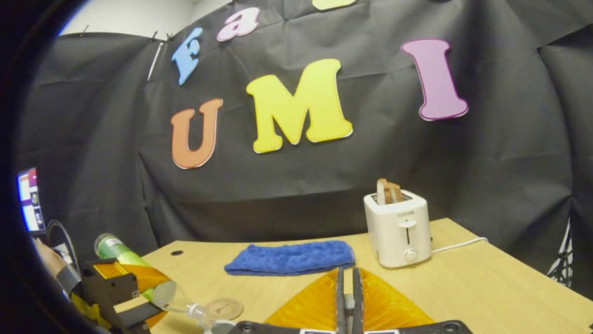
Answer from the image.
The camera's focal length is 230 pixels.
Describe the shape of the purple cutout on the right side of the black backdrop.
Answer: It is shaped like a capital letter I.
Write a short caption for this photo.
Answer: A gripper faces a wooden table with a white toaster and a blue cloth in front of a black backdrop with colourful letters.
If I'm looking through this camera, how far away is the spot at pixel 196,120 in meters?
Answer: 1.02
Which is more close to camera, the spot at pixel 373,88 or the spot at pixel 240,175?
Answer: spot at pixel 373,88
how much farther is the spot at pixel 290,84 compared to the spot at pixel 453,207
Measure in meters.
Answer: 0.19
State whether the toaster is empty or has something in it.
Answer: The toaster has bread sticking out of its top.
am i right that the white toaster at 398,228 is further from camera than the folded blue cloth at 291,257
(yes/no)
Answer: No.
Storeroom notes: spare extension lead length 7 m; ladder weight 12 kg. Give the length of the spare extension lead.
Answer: 7 m
